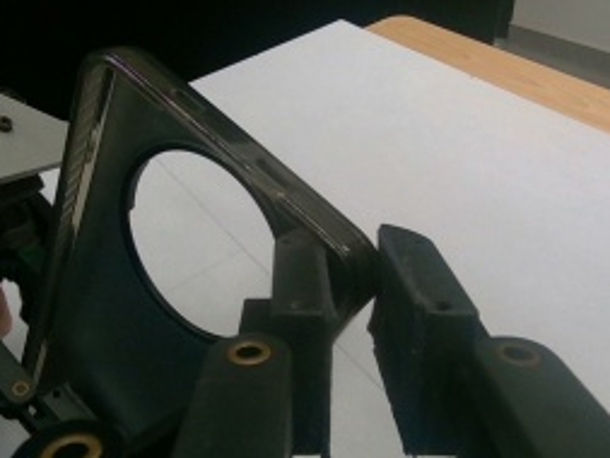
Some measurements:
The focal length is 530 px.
depth of the surface at (x=90, y=80)
Around 117 millimetres.

Depth of the surface at (x=54, y=312) from the viewer?
Close to 160 millimetres.

How far off is the surface at (x=288, y=97) from whoever took this picture?
Around 525 millimetres.

How much more distant from the viewpoint is the surface at (x=495, y=167) than the surface at (x=440, y=432)?
Roughly 339 millimetres farther from the camera.

Does the surface at (x=20, y=372) fall at a range of less than 280 millimetres from the camera? (yes/no)
yes

Compute the norm of the vector from the surface at (x=440, y=432) to the surface at (x=20, y=372).
roughly 153 millimetres

